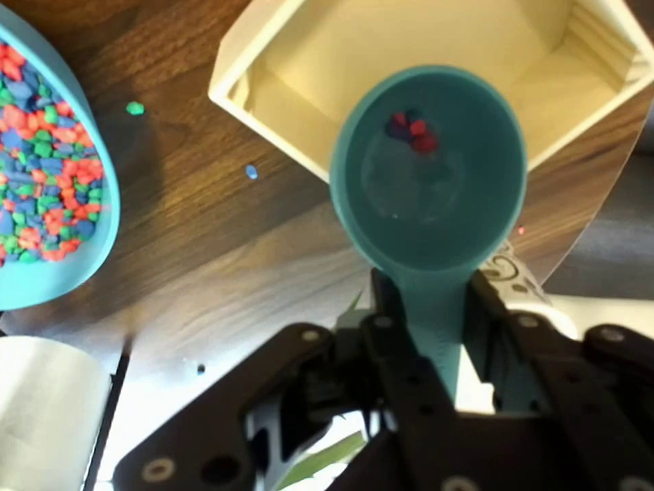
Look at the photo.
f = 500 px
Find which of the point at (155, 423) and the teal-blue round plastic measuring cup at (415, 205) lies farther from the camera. The point at (155, 423), it's more distant.
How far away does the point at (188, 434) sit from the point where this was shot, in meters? Approximately 0.088 meters.
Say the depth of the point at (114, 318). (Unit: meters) The camera is 0.386 meters from the point at (114, 318).
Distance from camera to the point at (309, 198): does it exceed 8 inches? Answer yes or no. yes
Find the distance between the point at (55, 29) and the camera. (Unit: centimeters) 23.4 centimeters or so.
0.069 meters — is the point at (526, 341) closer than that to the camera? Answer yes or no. no
